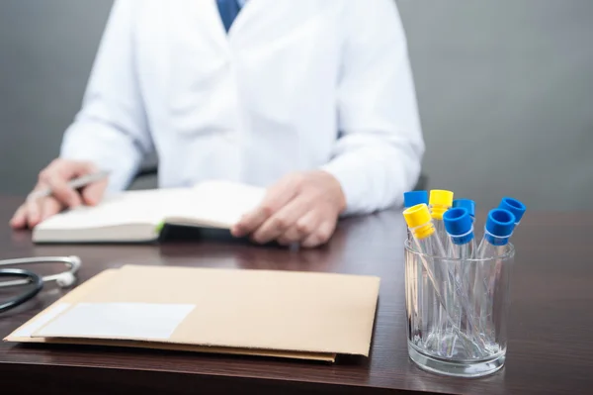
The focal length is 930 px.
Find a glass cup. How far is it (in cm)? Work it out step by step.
Location: (458, 312)
Edge pixels: (453, 258), (463, 376)
Apparent span = √((463 − 453)² + (376 − 258)²) = 118 px
Real span ≈ 8.6 cm
Distance = focal length × real span ÷ apparent span = 930 × 8.6 ÷ 118 = 67.8 cm
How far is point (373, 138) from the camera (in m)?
1.536
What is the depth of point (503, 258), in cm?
66.7
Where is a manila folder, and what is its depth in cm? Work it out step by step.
Location: (223, 313)
Edge pixels: (37, 328), (375, 310)
Apparent span = √((375 − 37)² + (328 − 310)²) = 338 px
Real span ≈ 28.2 cm
Distance = focal length × real span ÷ apparent span = 930 × 28.2 ÷ 338 = 77.6 cm
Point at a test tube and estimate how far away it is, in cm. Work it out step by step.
Location: (437, 273)
Edge pixels: (415, 206), (468, 352)
Apparent span = √((468 − 415)² + (352 − 206)²) = 155 px
Real span ≈ 11.3 cm
Distance = focal length × real span ÷ apparent span = 930 × 11.3 ÷ 155 = 67.8 cm
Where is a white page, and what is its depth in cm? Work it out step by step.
Location: (119, 321)
Edge pixels: (34, 335), (194, 307)
Apparent span = √((194 − 34)² + (335 − 307)²) = 162 px
Real span ≈ 13.2 cm
Distance = focal length × real span ÷ apparent span = 930 × 13.2 ÷ 162 = 75.8 cm
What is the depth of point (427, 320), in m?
0.690
